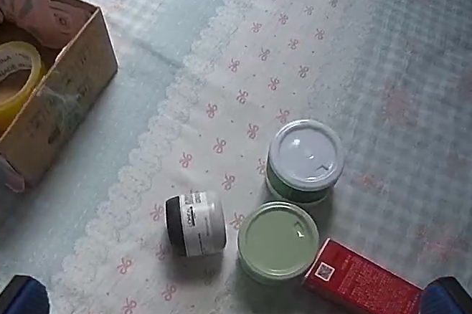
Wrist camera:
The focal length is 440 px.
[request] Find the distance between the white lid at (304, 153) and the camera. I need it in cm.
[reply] 38.4 cm
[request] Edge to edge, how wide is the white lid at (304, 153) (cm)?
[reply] 6.7 cm
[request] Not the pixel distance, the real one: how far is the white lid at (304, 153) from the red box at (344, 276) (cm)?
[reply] 11.2 cm
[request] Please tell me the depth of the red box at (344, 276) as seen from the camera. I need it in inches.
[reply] 13.8 in
